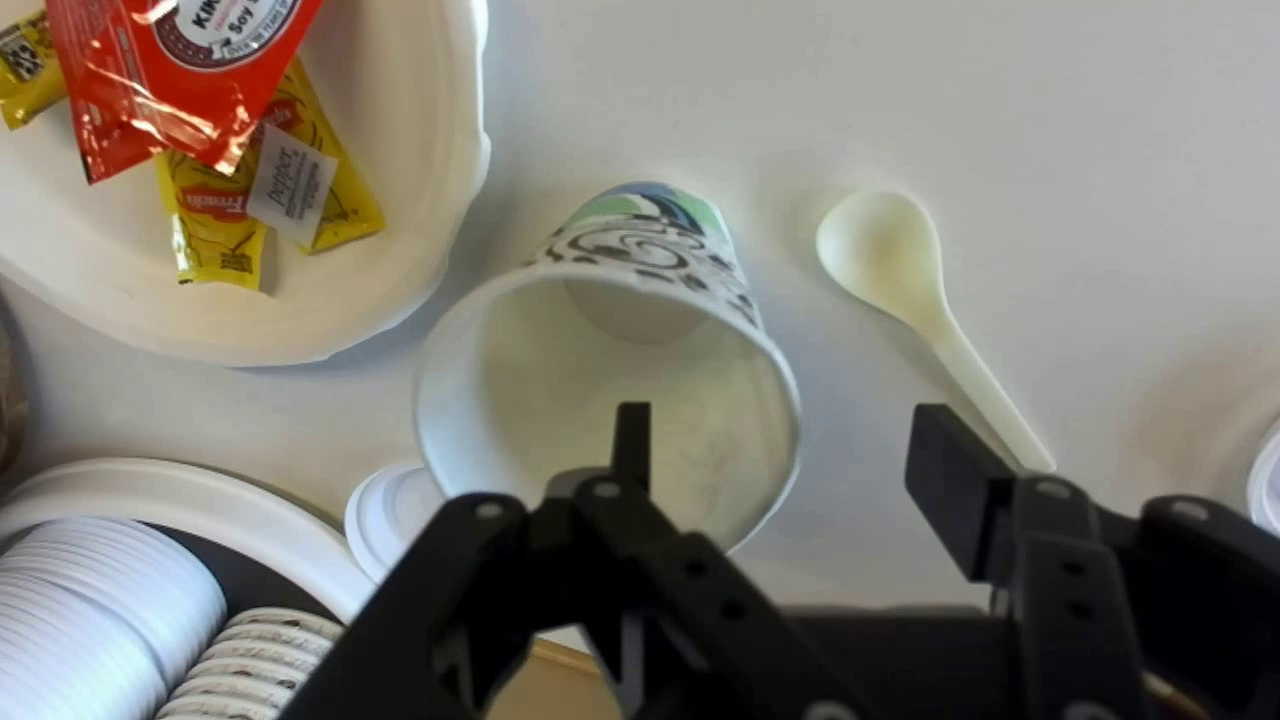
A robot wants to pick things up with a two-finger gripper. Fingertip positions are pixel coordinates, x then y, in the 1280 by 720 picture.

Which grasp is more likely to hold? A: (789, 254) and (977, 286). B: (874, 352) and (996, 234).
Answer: B

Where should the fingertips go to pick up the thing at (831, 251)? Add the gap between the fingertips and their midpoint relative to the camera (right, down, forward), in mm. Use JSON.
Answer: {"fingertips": [[901, 363], [989, 300]], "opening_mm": 37, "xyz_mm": [107, -11, 262]}

